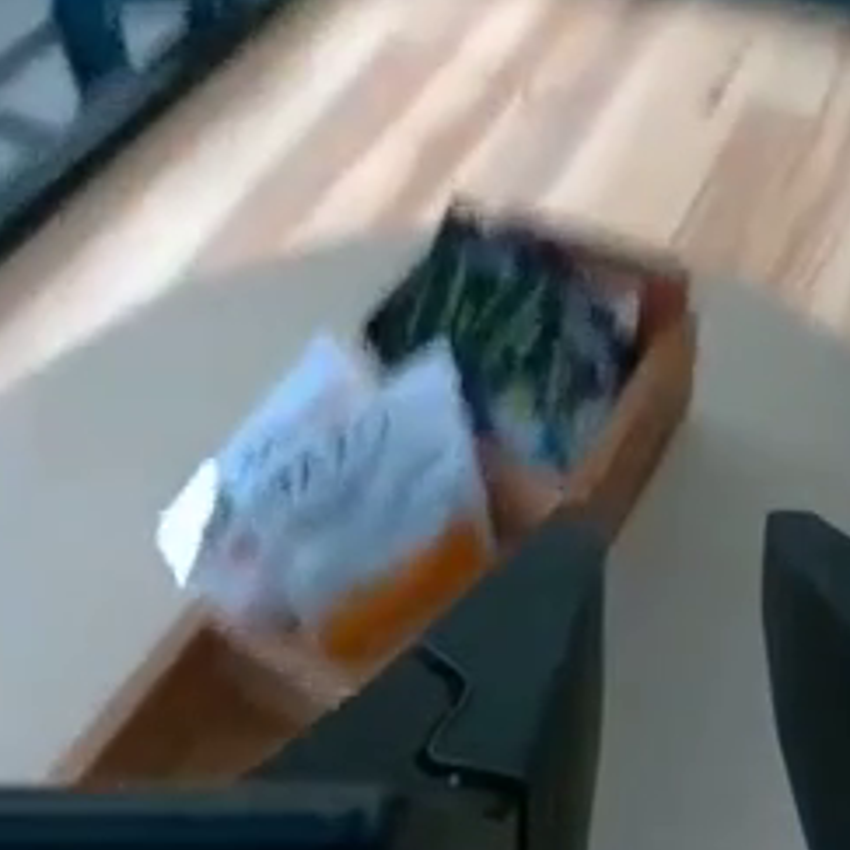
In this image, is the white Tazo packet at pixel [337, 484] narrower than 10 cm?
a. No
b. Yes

b. Yes

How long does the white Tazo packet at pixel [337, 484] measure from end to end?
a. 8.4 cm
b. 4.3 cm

a. 8.4 cm

